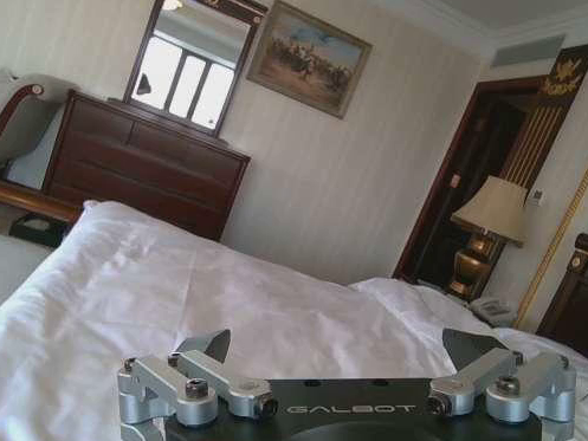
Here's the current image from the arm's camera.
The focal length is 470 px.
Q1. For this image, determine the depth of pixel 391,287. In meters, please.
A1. 1.888

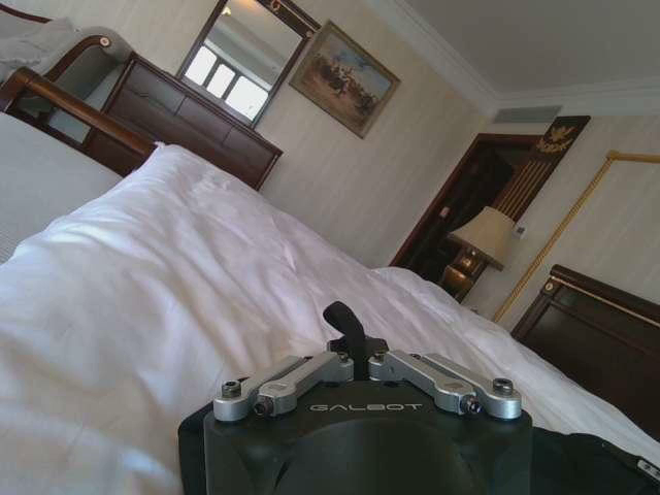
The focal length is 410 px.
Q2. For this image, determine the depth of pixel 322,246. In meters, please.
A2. 1.191

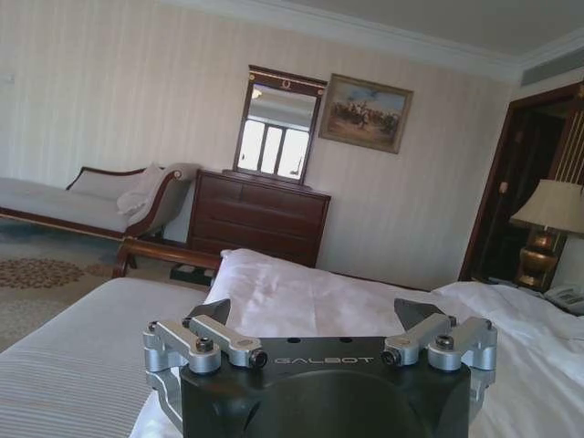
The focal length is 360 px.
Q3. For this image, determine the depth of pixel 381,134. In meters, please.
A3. 3.487

